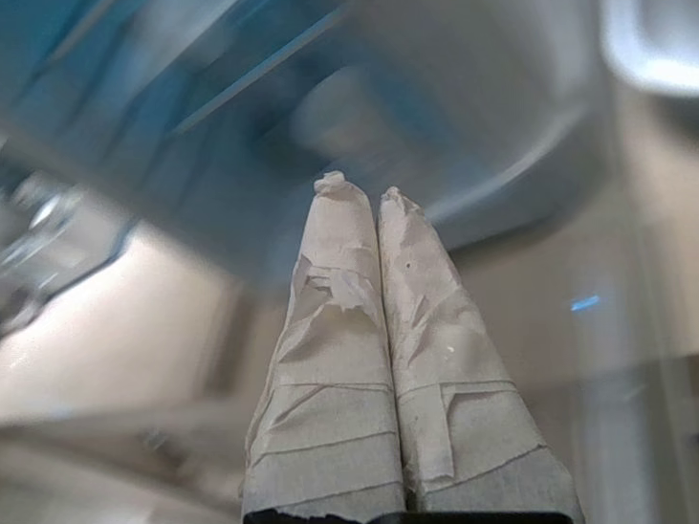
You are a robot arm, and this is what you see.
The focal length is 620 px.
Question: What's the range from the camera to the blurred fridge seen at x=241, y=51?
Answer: about 0.590 m

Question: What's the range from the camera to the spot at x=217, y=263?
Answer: about 0.594 m

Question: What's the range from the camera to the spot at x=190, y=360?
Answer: about 0.750 m

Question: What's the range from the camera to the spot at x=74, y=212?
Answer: about 1.096 m

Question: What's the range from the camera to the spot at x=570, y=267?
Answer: about 0.458 m

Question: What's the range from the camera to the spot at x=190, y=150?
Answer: about 0.601 m

